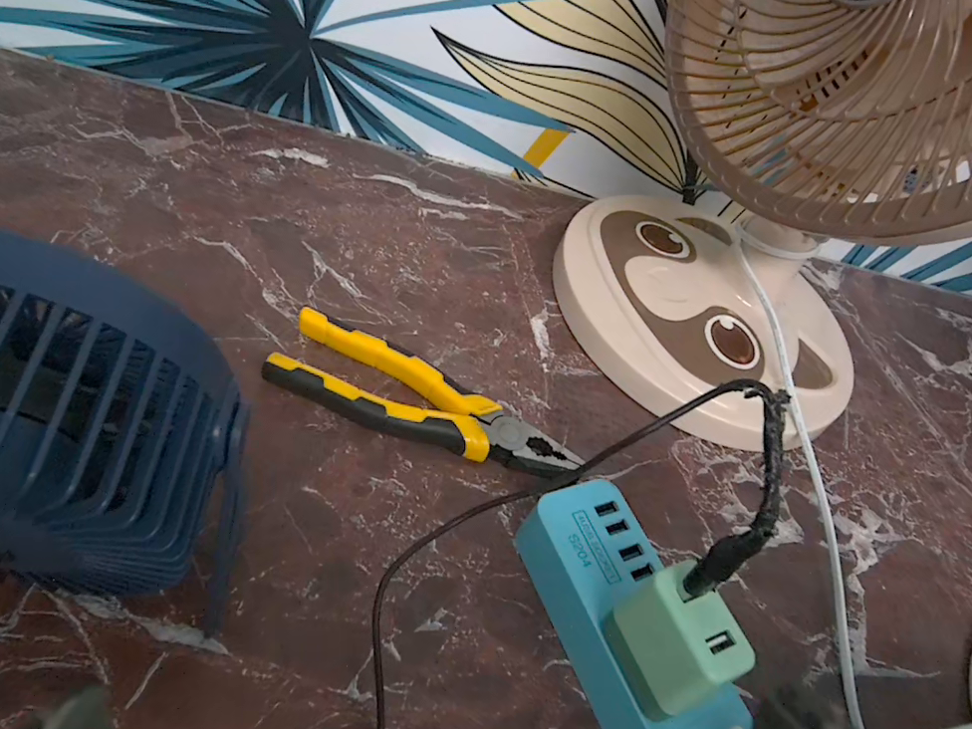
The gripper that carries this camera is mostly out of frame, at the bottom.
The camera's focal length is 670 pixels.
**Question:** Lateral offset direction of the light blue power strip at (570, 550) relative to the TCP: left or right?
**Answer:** right

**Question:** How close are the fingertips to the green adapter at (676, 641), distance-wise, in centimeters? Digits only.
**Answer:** 18.7

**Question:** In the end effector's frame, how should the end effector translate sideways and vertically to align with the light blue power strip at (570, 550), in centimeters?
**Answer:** 6.3 right / 13.2 down

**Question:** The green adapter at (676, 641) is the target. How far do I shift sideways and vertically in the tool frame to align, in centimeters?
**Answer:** 9.1 right / 12.0 down

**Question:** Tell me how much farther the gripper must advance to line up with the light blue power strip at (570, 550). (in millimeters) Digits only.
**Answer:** 168

